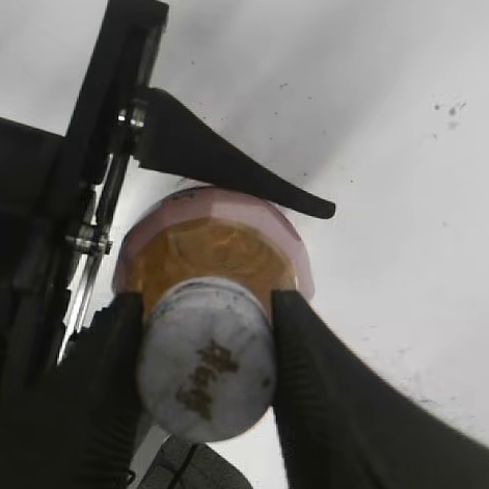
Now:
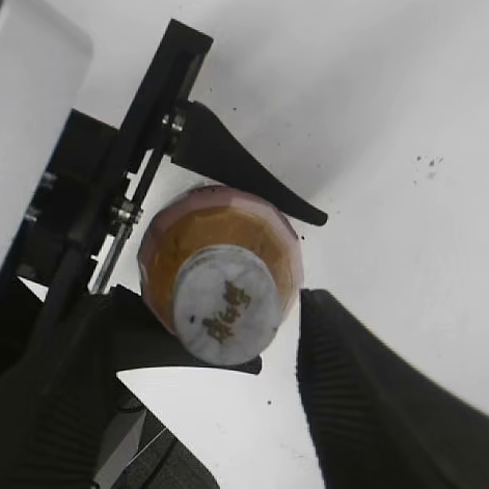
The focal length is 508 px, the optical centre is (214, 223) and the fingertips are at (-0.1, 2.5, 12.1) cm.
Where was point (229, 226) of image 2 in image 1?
[212, 245]
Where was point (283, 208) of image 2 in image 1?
[281, 202]
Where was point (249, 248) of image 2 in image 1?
[235, 276]
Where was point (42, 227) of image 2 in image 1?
out of view
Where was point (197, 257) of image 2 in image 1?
[169, 301]
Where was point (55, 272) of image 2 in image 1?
[13, 322]
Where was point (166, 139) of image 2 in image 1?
[126, 139]
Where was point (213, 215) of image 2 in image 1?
[192, 230]
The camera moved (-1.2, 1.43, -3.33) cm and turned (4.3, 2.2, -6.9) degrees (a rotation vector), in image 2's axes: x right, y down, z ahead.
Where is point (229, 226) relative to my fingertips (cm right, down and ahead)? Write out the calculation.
Match in image 1: (212, 245)
Lens distortion: small
Corrected for the turn = (212, 245) rotated by (-4.3, -2.2, 6.9) degrees = (187, 282)
Shift in y = 282 − 226 = 56 px
Pixels from centre = 282 − 223 = 59 px
Depth = (focal length × move down − pixels from centre × move ahead) / shift = (508 × 1.43 − 59 × (-3.33)) / 56 = (726.44 − (-196.47)) / 56 = 922.91 / 56 = 16.5 cm
Right of the camera = (x − centre x) × depth / focal length = (229 − 214) × 16.5 / 508 = 0.5 cm
Down from the camera = (y − centre y) × depth / focal length = (226 − 223) × 16.5 / 508 = 0.1 cm
From the fingertips = (right, down, depth) − fingertips = (0.5, 0.1, 16.5) − (-0.1, 2.5, 12.1) = (0.6, -2.4, 4.4) cm
If I closed now, would that point be between the fingertips? no
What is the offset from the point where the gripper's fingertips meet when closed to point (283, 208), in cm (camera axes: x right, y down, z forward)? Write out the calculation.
Match in image 1: (281, 202)
Lens distortion: small
Corrected for the turn = (281, 202) rotated by (-4.3, -2.2, 6.9) degrees = (261, 247)
Shift in y = 247 − 208 = 39 px
Pixels from centre = 247 − 223 = 24 px
Depth = (focal length × move down − pixels from centre × move ahead) / shift = (508 × 1.43 − 24 × (-3.33)) / 39 = (726.44 − (-79.92)) / 39 = 806.36 / 39 = 20.7 cm
Right of the camera = (x − centre x) × depth / focal length = (283 − 214) × 20.7 / 508 = 2.8 cm
Down from the camera = (y − centre y) × depth / focal length = (208 − 223) × 20.7 / 508 = -0.6 cm
From the fingertips = (right, down, depth) − fingertips = (2.8, -0.6, 20.7) − (-0.1, 2.5, 12.1) = (2.9, -3.1, 8.6) cm
If I closed now, would that point be between the fingertips? no
